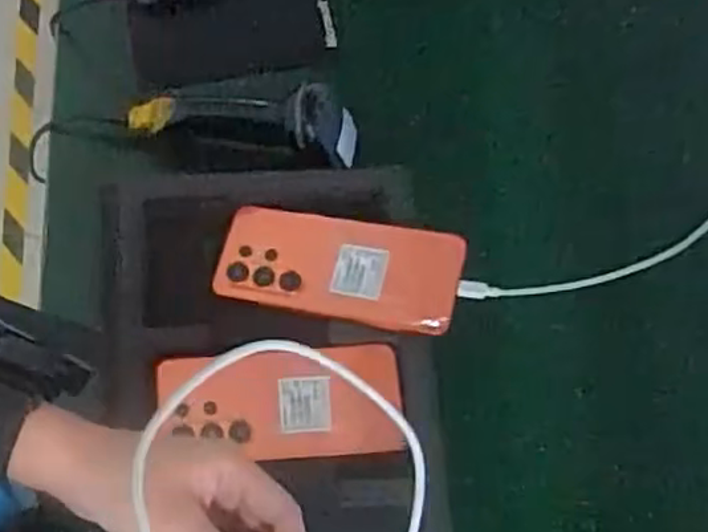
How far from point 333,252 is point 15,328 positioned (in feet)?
0.85

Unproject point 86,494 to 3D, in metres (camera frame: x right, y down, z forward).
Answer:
(-0.128, 0.110, 0.363)

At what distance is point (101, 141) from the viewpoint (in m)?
0.69

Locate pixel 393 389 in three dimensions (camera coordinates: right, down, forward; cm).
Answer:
(2.6, 8.6, 56.2)

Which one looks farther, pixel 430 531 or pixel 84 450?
pixel 430 531

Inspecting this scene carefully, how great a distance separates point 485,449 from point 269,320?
17.1cm

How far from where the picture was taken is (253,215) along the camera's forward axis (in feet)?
1.96

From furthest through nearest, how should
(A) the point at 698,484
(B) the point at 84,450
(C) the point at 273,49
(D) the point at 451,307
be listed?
1. (C) the point at 273,49
2. (D) the point at 451,307
3. (A) the point at 698,484
4. (B) the point at 84,450

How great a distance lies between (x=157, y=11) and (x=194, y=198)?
273 millimetres

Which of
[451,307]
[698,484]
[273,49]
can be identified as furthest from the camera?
[273,49]

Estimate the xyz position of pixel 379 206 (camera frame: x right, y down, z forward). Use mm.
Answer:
(15, -40, 602)

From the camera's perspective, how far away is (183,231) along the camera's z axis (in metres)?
0.59

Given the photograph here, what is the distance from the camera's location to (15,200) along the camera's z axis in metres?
1.42

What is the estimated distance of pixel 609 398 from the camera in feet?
1.75

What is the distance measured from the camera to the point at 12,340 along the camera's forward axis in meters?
0.38

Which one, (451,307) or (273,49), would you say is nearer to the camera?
(451,307)

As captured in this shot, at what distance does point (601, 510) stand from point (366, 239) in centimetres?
23.7

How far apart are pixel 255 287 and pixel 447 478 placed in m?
0.19

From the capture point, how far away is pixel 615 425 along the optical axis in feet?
1.73

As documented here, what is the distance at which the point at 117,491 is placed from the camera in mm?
361

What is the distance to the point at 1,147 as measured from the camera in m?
1.41

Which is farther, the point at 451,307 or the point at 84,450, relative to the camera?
the point at 451,307

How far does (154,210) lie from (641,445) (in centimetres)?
36.1
